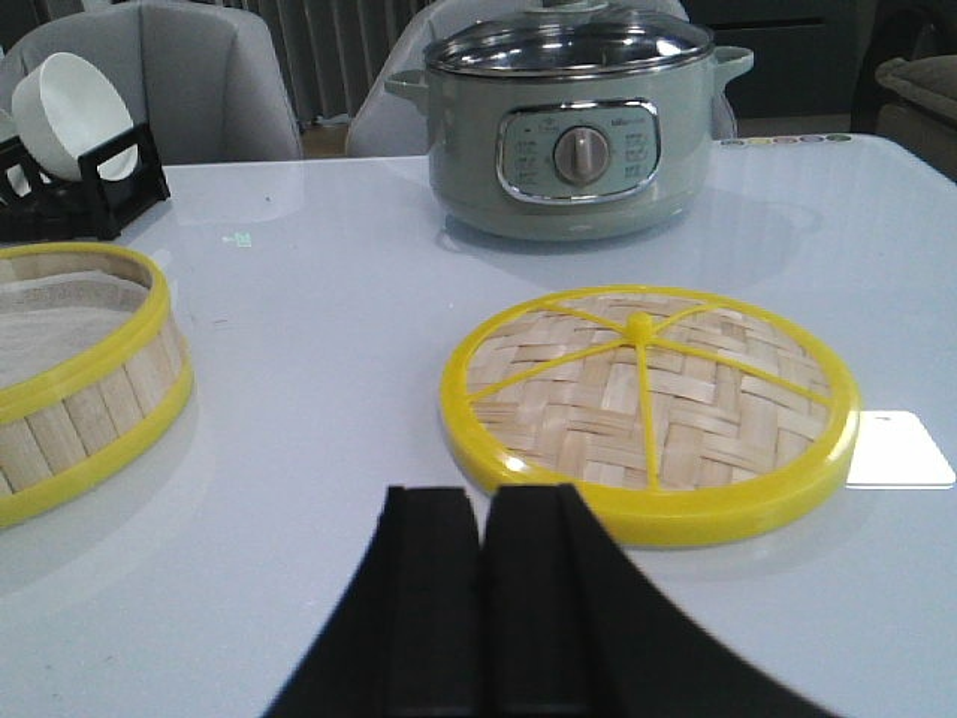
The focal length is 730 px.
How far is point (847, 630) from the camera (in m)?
0.282
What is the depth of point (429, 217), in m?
0.680
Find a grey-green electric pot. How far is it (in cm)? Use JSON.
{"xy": [565, 111], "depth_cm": 52.1}
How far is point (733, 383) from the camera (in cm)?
36.6
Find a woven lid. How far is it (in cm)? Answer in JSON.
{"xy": [696, 415], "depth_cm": 34.9}
